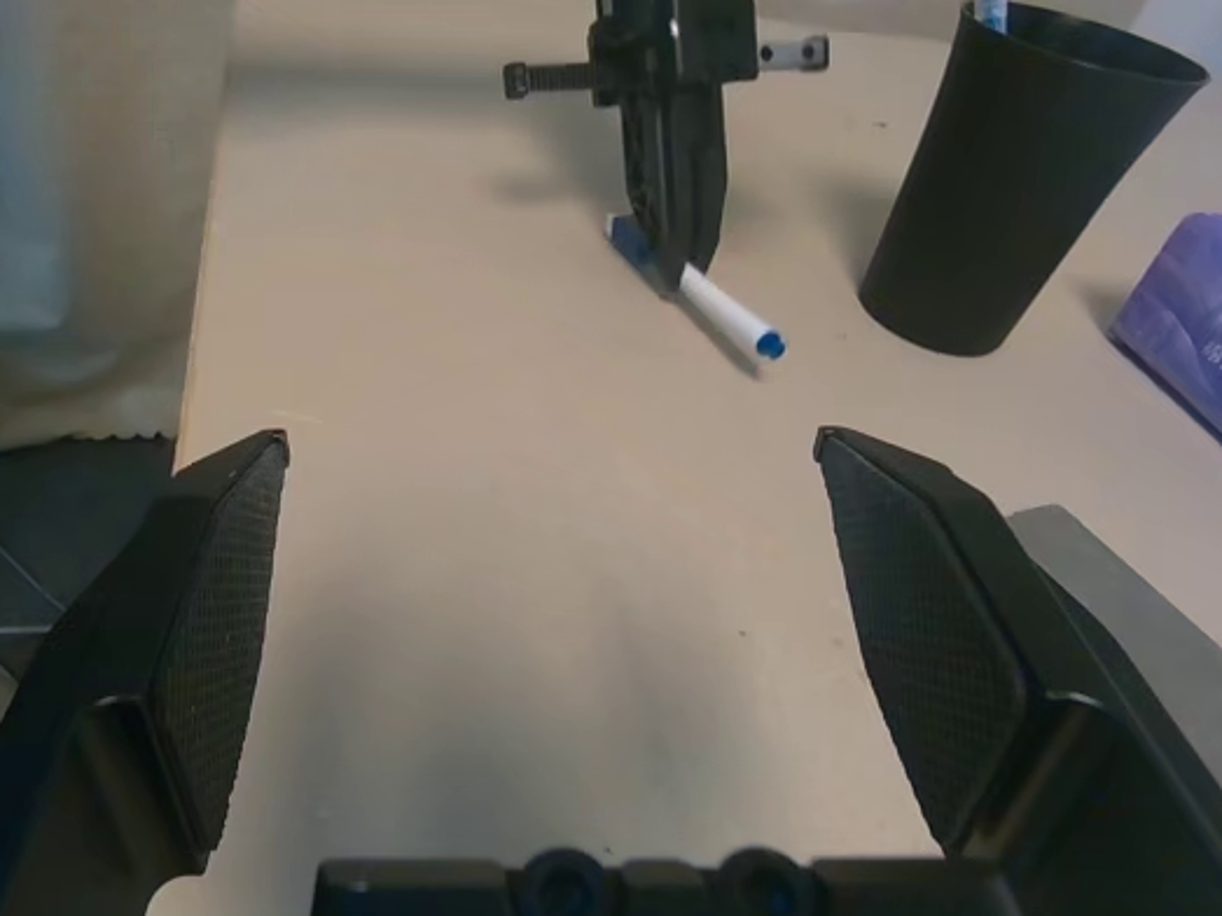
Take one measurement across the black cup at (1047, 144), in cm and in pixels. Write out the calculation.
Real span: about 12.4 cm
Endpoints: (971, 353), (1093, 22)
Span in the image = sqrt((1093 - 971)^2 + (353 - 22)^2) = 353 px
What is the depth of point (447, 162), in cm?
42.9
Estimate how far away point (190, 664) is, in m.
0.089
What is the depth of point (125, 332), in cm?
107.9
